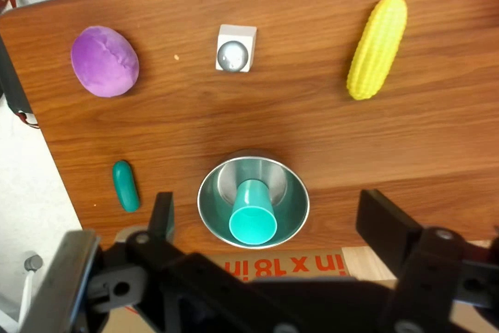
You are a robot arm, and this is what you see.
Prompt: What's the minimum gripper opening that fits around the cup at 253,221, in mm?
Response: around 46 mm

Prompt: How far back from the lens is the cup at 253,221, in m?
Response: around 0.356 m

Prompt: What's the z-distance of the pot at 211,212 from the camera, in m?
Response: around 0.399 m

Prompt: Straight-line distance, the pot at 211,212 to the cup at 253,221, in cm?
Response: around 6.2 cm

